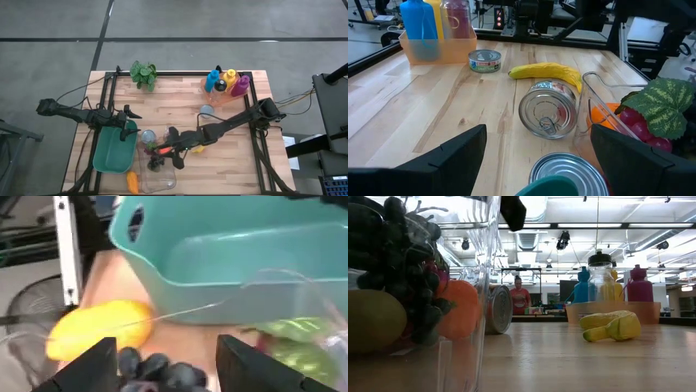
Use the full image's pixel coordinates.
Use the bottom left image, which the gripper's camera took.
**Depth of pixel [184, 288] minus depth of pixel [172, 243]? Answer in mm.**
-141 millimeters

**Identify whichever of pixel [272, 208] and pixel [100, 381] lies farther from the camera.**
Pixel [272, 208]

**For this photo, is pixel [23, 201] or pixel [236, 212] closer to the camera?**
Pixel [236, 212]

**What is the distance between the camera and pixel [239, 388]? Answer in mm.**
91 millimeters

